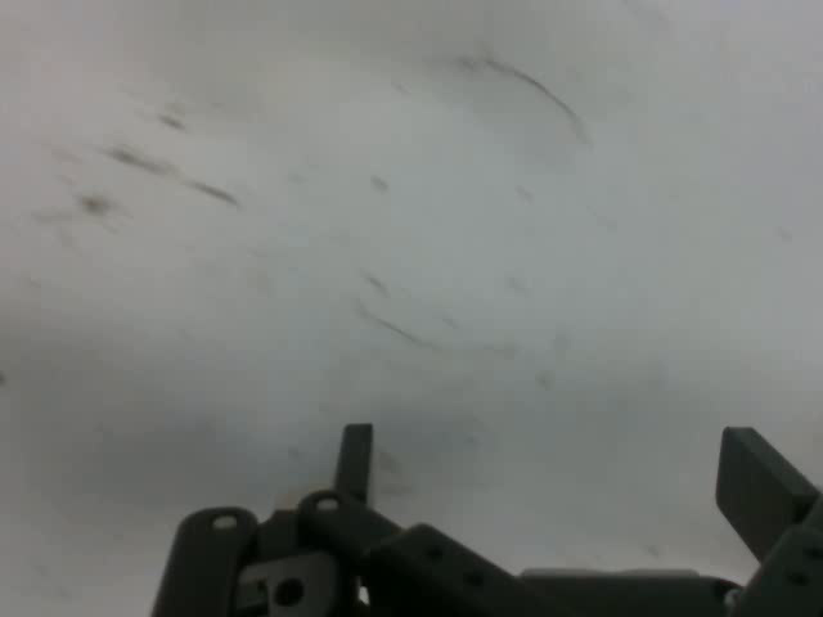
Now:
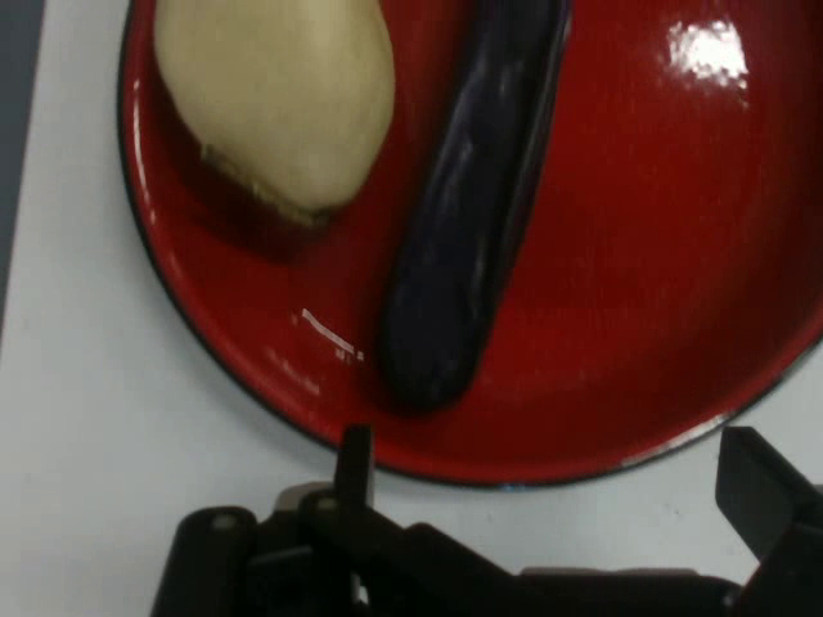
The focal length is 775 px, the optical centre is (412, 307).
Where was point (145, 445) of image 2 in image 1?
out of view
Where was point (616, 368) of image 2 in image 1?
out of view
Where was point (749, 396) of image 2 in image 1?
out of view
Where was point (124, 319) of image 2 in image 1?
out of view
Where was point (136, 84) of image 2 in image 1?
out of view
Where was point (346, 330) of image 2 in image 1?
out of view
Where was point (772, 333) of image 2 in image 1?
out of view
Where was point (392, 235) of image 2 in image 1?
out of view
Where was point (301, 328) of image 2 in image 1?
out of view
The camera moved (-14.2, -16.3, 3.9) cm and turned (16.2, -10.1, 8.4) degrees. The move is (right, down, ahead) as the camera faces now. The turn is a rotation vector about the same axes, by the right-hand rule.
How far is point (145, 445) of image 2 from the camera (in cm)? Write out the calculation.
In image 1: out of view, so can't triangulate
Depth by eye ~ 28.8 cm
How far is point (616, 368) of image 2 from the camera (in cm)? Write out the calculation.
In image 1: out of view, so can't triangulate
Depth by eye ~ 26.6 cm
